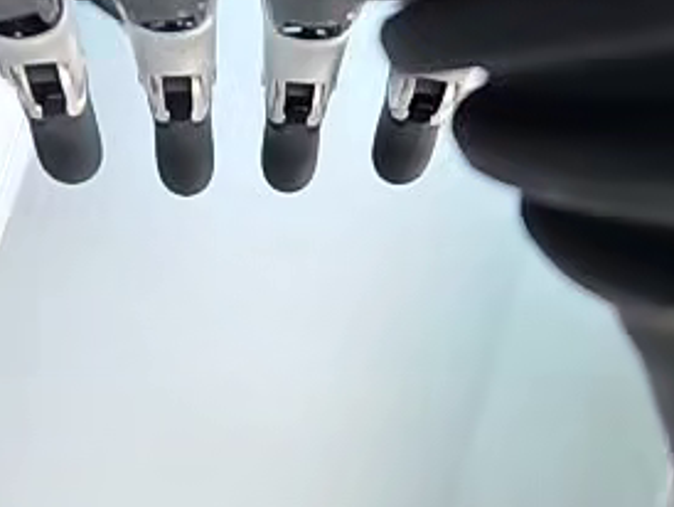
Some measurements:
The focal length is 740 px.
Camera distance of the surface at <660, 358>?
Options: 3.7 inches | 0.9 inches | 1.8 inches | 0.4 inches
3.7 inches
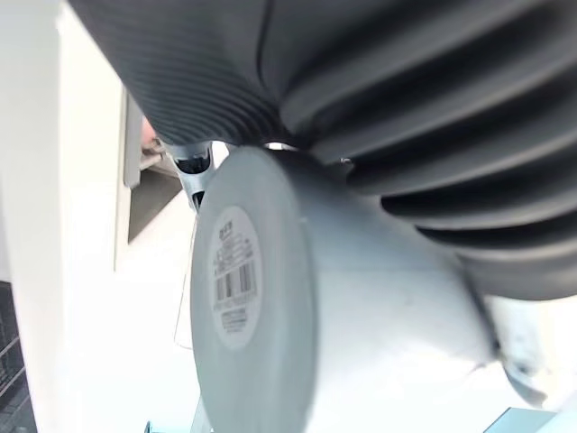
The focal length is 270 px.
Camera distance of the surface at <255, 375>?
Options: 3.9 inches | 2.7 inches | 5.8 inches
2.7 inches
